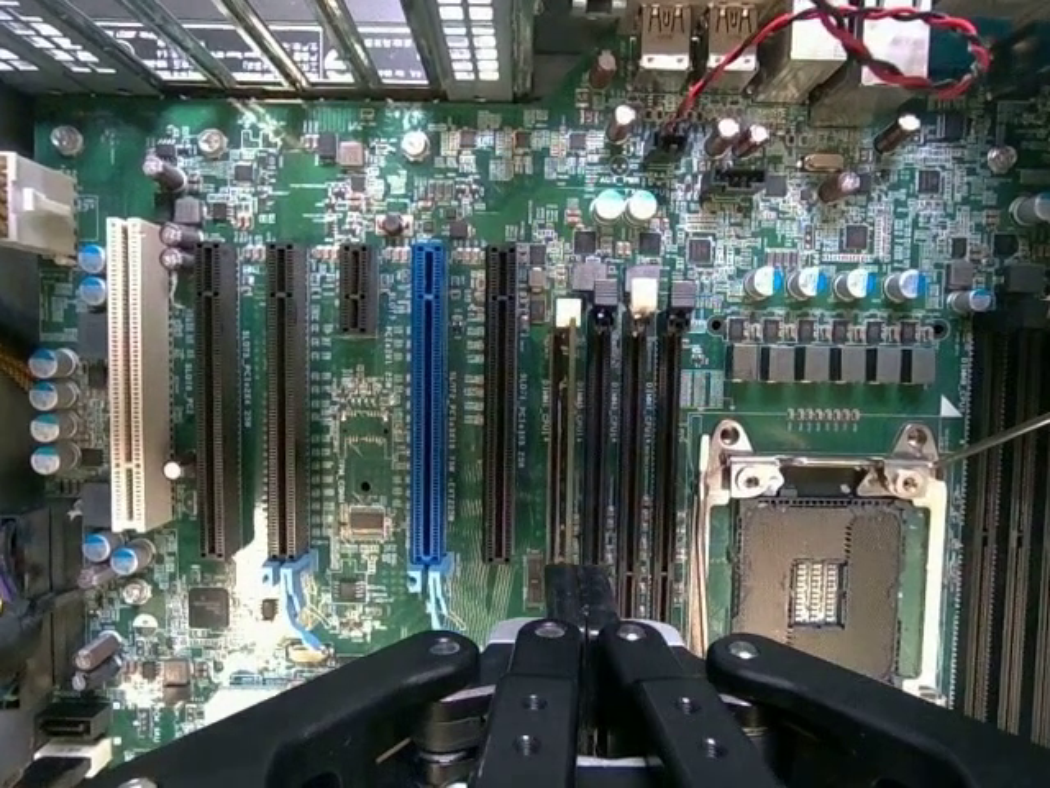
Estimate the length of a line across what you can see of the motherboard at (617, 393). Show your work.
True span ≈ 26.4 cm
Edge pixels: (75, 429), (971, 370)
Span in pixels = sqrt((971 - 75)^2 + (429 - 370)^2) = 898 px
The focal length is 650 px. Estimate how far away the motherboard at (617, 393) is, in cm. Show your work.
Distance = focal length * true span / span in pixels = 650 * 26.4 / 898 = 19.1 cm
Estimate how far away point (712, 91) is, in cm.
18.1
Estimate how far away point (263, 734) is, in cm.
7.9
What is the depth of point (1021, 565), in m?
0.191
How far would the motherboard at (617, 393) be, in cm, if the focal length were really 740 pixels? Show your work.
Distance = focal length * true span / span in pixels = 740 * 26.4 / 898 = 21.8 cm
